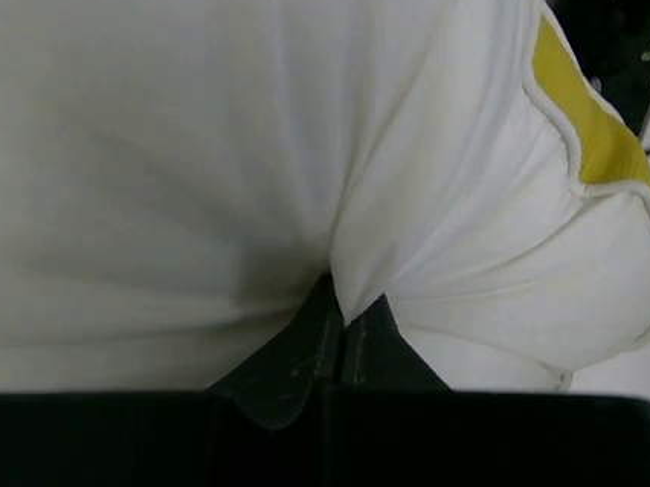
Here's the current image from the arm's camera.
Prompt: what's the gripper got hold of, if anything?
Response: a pinch of white fabric

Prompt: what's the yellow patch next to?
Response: It's next to the white fabric, bordered by a white edge at the upper right.

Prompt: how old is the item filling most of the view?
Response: Can't tell its age from the photo.

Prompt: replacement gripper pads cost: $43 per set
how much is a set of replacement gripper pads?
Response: A set costs $43.

Prompt: camera to the spot located at (116, 86) distance pls
Response: 6.3 inches.

Prompt: How far do you reckon the point at (351, 61) is from the spot located at (116, 86)?
Response: 2.6 inches.

